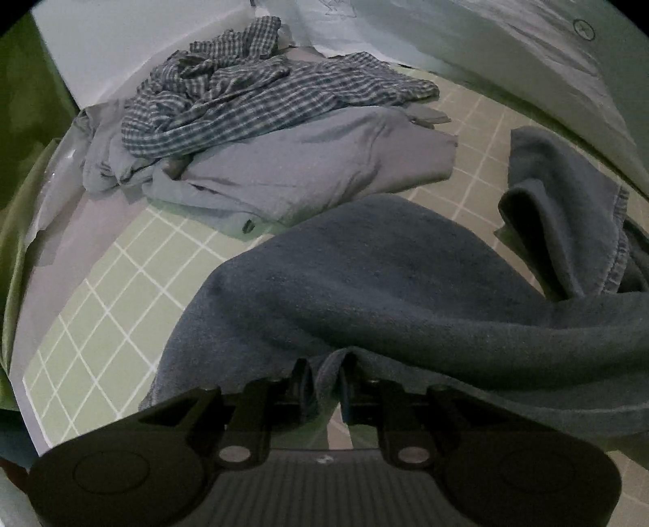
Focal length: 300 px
distance from camera to point (497,241)	206 millimetres
3D distance between point (115,168) and point (174,249)	146 millimetres
distance camera to point (226,158)	251 millimetres
estimated depth of point (174,249)	235 millimetres
point (336,127) z-depth	253 millimetres
true distance point (497,241) to point (226,158)	243 millimetres
point-to-point distance point (259,125)–point (336,127)	72 millimetres
camera range to point (259,125)	249 millimetres
